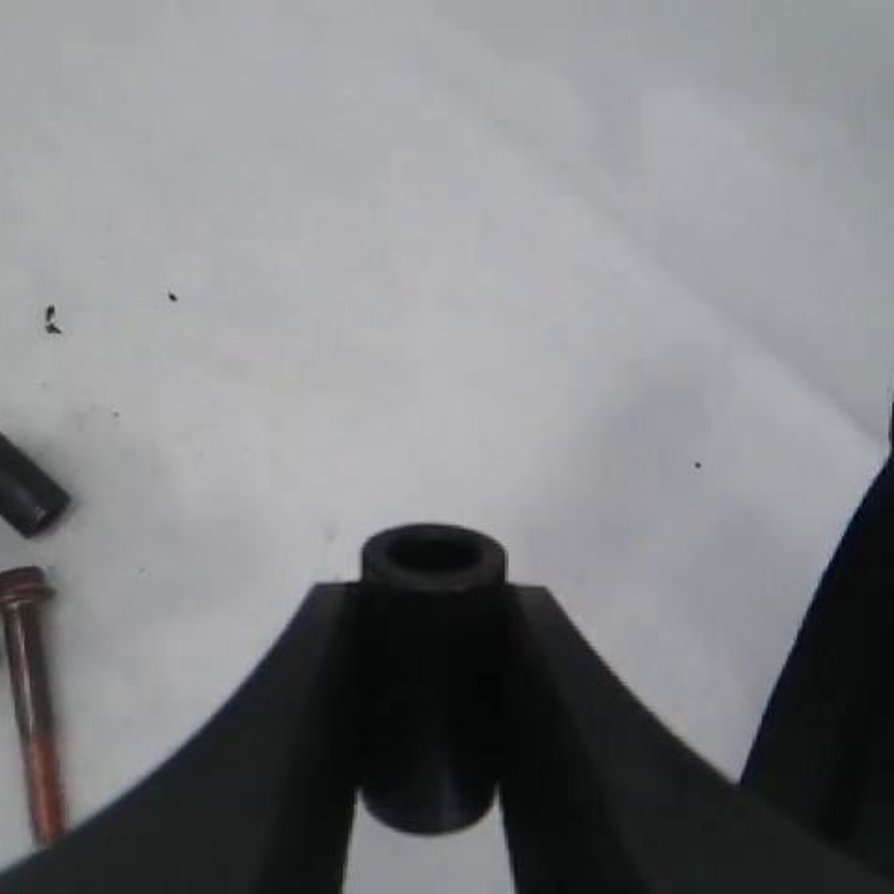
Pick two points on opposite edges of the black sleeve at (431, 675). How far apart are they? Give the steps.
Real size ≈ 3.6 cm
Edge pixels: (431, 526), (431, 835)
Size in pixels = 835 - 526 = 309 px
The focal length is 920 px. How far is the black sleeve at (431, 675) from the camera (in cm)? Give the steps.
Depth = focal length * real size / size in pixels = 920 * 3.6 / 309 = 10.7 cm
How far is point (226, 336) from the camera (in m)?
0.321
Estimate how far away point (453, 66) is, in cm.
40.6
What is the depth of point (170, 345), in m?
0.313
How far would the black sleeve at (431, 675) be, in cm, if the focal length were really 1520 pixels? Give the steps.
Depth = focal length * real size / size in pixels = 1520 * 3.6 / 309 = 17.7 cm
